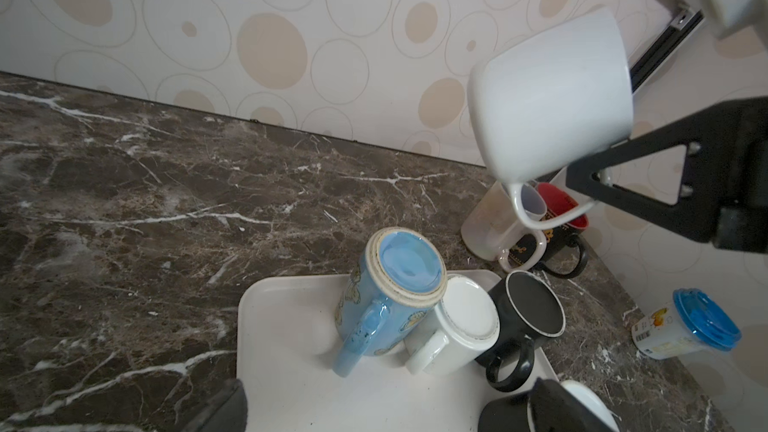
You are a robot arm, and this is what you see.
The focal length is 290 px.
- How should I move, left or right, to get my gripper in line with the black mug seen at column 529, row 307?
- Right.
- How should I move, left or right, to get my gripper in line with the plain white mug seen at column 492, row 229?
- Right.
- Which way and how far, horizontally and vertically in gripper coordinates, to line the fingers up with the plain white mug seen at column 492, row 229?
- Right 16.6 cm / down 10.8 cm.
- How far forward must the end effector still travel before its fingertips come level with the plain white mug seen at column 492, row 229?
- 34.5 cm.
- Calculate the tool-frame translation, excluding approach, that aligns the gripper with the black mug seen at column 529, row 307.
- Right 15.7 cm / down 12.3 cm.
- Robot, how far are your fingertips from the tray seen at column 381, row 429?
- 22.1 cm.
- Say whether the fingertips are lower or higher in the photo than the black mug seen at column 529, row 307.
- Lower.
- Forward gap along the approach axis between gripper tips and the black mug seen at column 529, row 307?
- 18.8 cm.
